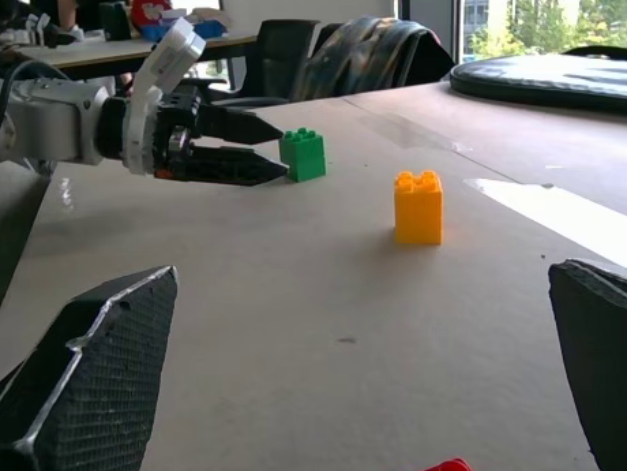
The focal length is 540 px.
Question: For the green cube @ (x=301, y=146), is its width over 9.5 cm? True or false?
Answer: False.

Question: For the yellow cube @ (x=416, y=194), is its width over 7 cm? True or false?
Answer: False.

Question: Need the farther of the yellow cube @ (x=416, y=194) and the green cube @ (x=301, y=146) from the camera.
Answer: The green cube.

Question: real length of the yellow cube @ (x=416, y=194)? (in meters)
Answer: Approximately 0.043 m.

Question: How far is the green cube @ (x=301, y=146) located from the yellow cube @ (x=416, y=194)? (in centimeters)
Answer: Approximately 15.7 cm.

